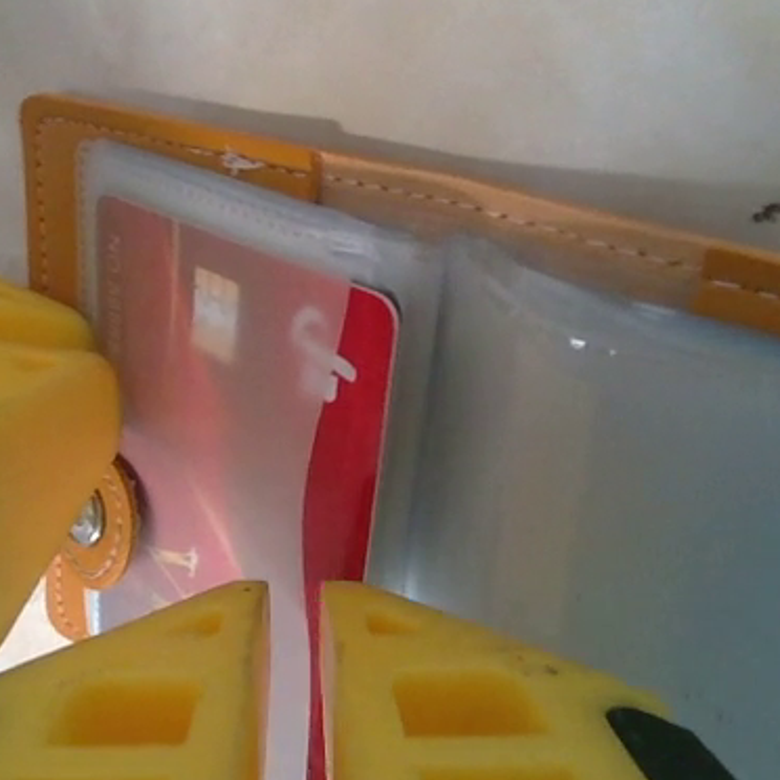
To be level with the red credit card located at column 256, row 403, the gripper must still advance 0.021 m.
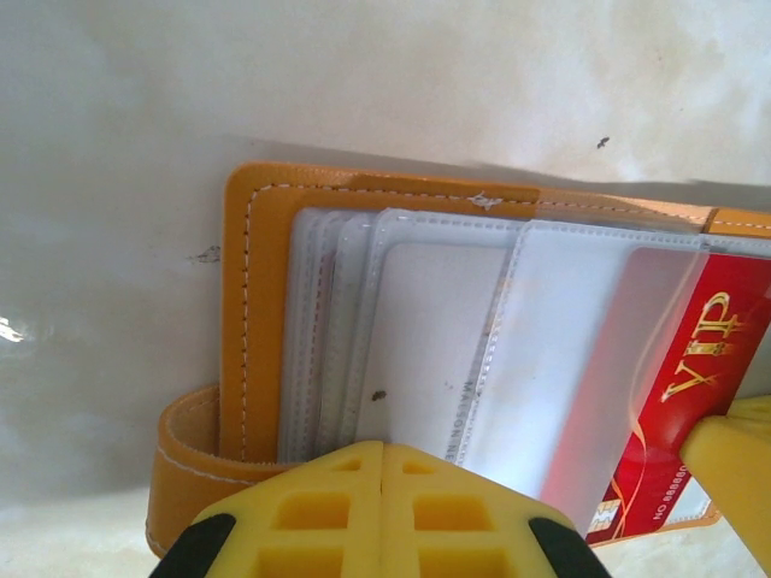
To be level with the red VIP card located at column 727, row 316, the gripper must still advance 0.028 m.
